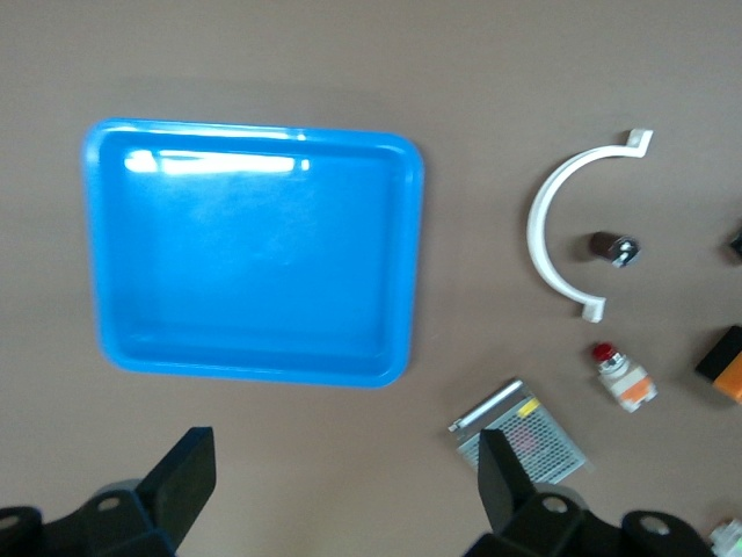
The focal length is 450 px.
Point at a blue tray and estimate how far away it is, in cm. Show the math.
Location: (256, 248)
Edge pixels: (92, 245), (415, 262)
Span in the image = sqrt((415 - 92)^2 + (262 - 245)^2) = 323 px
Actual span: about 33.5 cm
Distance = focal length * actual span / span in the image = 450 * 33.5 / 323 = 46.7 cm
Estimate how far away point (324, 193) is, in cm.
47.1
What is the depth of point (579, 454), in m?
0.50
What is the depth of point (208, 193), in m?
0.47
